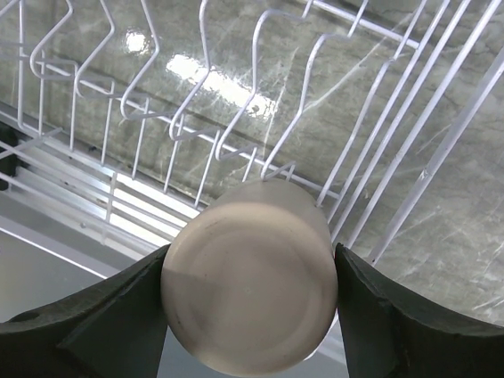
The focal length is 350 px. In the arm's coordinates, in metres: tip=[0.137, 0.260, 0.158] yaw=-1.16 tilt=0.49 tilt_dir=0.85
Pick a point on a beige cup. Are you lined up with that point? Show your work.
Beige cup: pixel (248, 278)
Where the gripper would land: (254, 255)
Error right in the picture ~ 0.007 m
Error up in the picture ~ 0.010 m, after correcting for the viewing angle (in raw pixels, the point is below the landing spot)
Picture right, in the arm's axes = (cos(yaw), sin(yaw)) = (cos(-1.16), sin(-1.16)) = (0.399, -0.917)
Picture up, in the arm's axes = (-sin(yaw), cos(yaw)) = (0.917, 0.399)
Move = error right * picture right + error up * picture up = 0.007 * (0.399, -0.917) + 0.010 * (0.917, 0.399) = (0.012, -0.002) m
Target = tip + move = (0.137, 0.260) + (0.012, -0.002) = (0.149, 0.258) m
Distance to move = sqrt(0.012**2 + (-0.002)**2) = 0.012 m
Lined up (within 0.02 m)? 0.012 < 0.02, so yes
